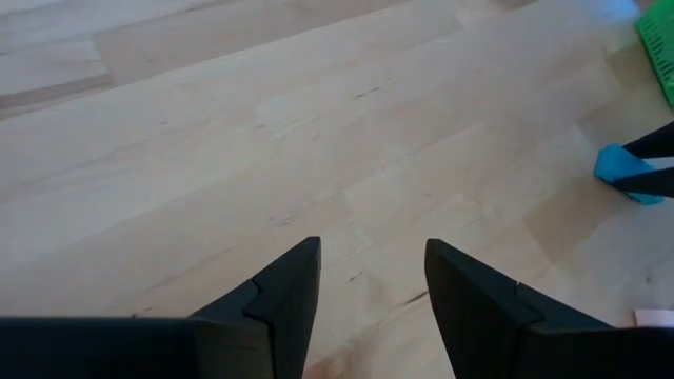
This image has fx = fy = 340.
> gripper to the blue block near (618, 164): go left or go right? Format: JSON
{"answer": "right"}
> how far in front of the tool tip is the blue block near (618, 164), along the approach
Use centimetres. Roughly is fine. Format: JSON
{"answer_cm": 22}
